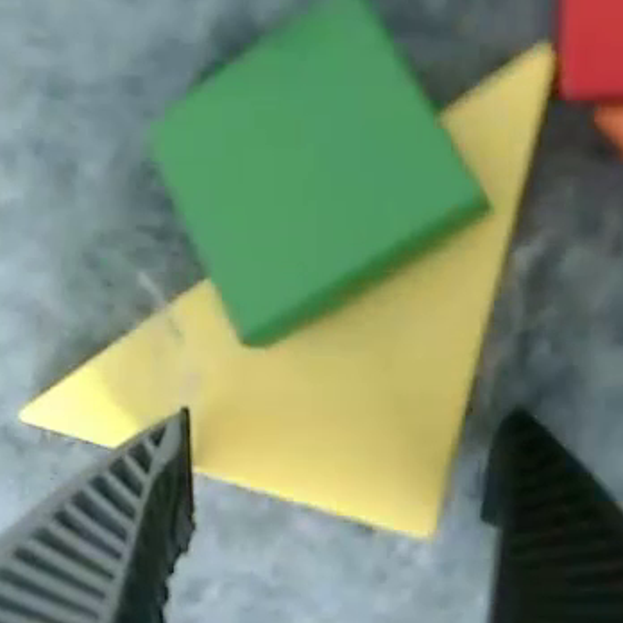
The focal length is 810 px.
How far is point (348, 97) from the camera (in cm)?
10.9
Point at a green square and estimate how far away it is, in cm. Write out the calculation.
Location: (312, 160)
Edges: (189, 239), (424, 93)
Apparent size = sqrt((424 - 189)^2 + (239 - 93)^2) = 277 px
Real size ≈ 3.8 cm
Distance = focal length * real size / apparent size = 810 * 3.8 / 277 = 11.1 cm
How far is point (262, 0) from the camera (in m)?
0.123
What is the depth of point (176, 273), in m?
0.135
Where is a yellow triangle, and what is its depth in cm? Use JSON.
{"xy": [335, 409], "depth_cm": 12.4}
